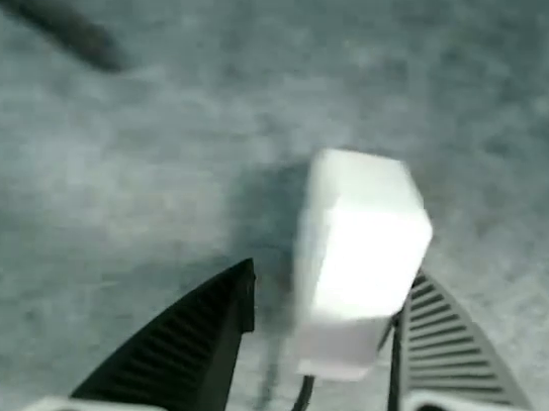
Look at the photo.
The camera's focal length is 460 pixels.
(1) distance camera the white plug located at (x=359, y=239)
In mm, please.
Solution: 87
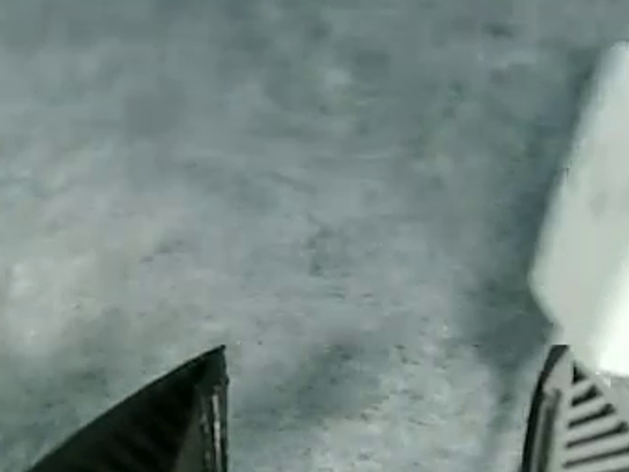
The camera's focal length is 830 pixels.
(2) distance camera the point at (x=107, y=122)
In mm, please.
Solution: 141
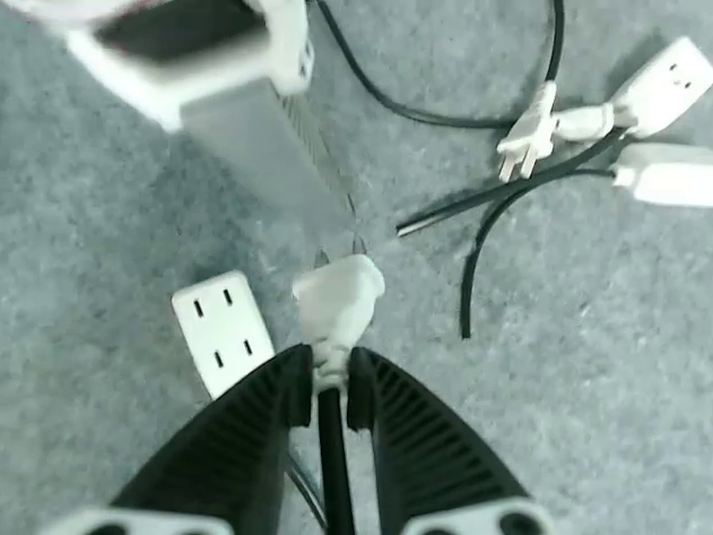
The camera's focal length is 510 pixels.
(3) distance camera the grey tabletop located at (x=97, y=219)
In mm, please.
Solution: 216
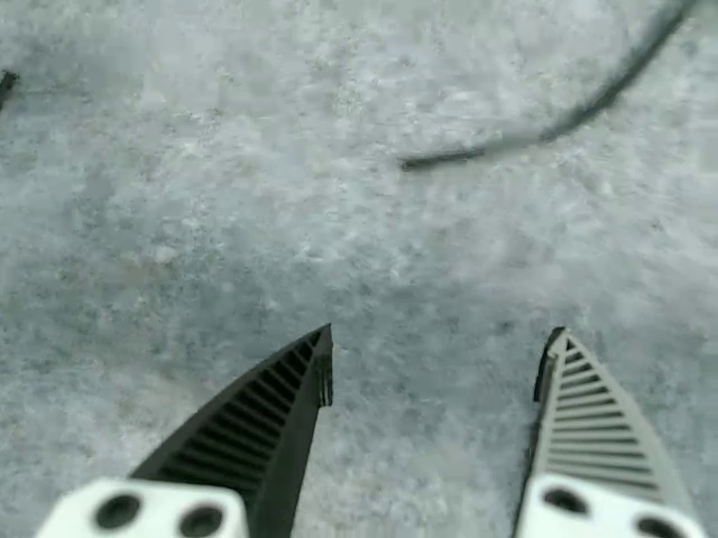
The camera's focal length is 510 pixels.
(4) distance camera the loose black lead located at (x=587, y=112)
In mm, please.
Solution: 158
